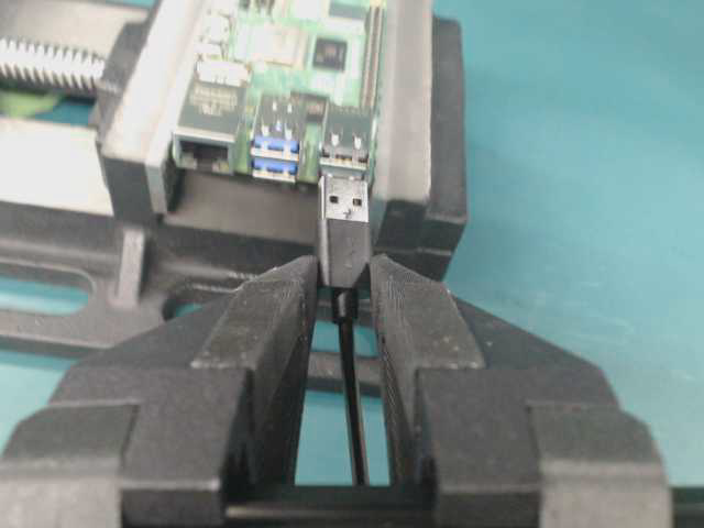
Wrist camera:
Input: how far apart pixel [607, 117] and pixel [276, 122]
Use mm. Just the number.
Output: 207
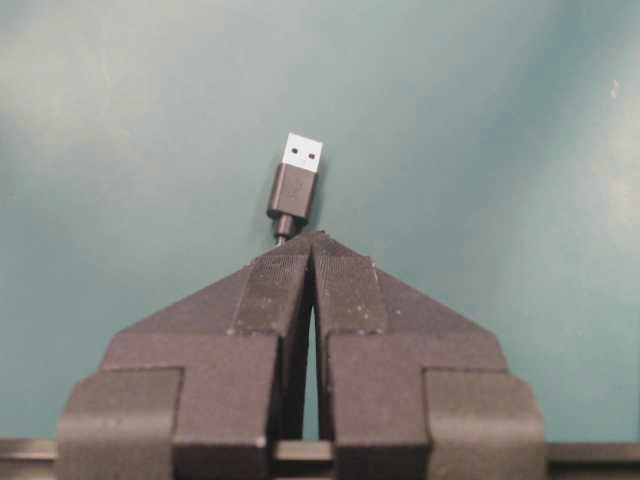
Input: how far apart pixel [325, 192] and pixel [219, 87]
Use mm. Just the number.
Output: 45
